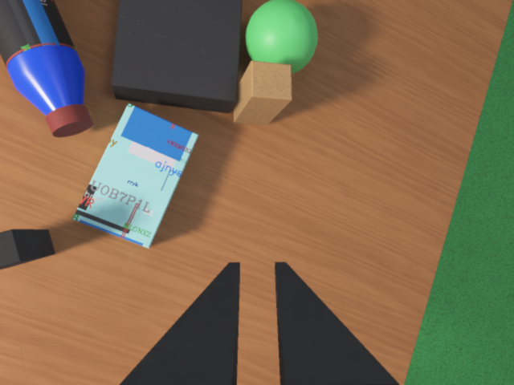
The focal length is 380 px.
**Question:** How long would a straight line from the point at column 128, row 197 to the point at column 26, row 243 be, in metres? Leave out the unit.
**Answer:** 0.073

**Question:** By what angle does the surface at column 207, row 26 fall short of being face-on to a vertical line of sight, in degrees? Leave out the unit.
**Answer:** 0

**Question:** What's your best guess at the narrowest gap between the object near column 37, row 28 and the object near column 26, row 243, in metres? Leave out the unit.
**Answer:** 0.070

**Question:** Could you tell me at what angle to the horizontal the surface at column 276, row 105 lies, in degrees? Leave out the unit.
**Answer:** 90

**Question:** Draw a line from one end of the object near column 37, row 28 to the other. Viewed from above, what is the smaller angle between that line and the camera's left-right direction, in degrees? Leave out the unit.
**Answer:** 66

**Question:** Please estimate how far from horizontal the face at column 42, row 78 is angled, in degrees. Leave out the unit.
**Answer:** 26

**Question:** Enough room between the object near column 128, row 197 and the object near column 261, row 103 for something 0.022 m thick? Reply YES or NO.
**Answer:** YES

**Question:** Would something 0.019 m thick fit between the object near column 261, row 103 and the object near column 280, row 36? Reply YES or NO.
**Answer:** NO

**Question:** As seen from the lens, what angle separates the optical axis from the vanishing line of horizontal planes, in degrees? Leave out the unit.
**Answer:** 75

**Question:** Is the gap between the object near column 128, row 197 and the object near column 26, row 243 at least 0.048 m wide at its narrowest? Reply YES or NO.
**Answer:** NO

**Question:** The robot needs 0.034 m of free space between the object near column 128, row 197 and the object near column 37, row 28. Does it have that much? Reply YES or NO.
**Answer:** NO

